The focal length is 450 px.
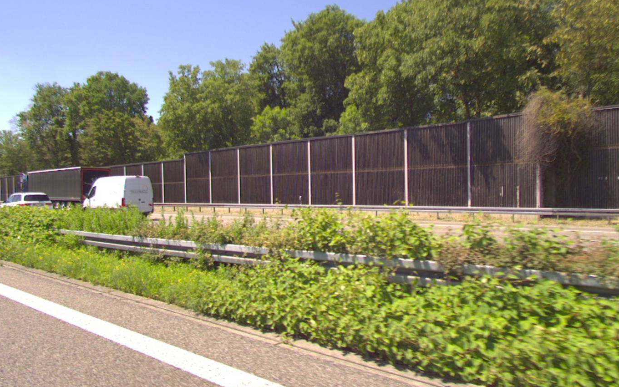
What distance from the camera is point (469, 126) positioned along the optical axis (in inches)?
993

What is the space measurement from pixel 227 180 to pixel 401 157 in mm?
17077

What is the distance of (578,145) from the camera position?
72.0 feet

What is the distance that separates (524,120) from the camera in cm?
2269

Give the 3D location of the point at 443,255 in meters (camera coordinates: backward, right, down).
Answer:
(-4.82, 1.42, 0.64)

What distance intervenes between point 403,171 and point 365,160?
9.85ft

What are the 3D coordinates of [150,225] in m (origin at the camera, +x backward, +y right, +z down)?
(-9.02, -3.13, 0.61)

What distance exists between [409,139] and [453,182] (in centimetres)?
385

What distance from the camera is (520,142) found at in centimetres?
2280

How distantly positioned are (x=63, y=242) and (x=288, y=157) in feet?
78.8

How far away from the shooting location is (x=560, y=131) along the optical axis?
2145cm

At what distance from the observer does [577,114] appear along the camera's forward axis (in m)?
21.7

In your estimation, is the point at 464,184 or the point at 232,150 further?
the point at 232,150

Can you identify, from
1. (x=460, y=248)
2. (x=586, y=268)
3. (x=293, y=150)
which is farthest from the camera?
(x=293, y=150)

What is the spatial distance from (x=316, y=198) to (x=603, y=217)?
1772 centimetres

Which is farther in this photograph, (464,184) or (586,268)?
(464,184)

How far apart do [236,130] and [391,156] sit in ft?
58.5

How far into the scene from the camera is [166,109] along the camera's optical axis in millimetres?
43823

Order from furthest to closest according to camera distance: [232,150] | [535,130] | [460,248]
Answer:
[232,150]
[535,130]
[460,248]

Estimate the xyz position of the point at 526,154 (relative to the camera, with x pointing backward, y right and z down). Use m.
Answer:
(-22.53, 10.85, -1.92)

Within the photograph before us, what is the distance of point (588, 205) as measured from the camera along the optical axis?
72.6 ft

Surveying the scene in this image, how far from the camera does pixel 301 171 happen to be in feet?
111
